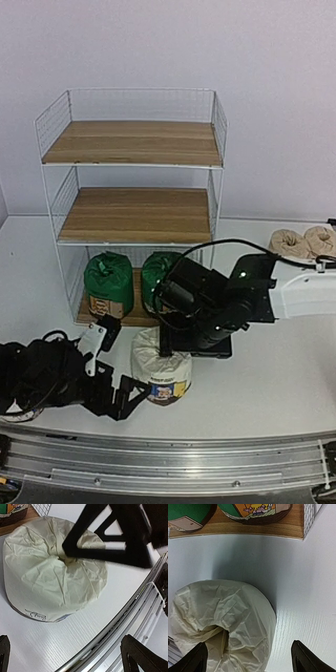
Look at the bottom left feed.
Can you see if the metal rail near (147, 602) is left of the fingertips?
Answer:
No.
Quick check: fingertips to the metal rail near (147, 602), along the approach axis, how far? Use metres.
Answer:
0.189
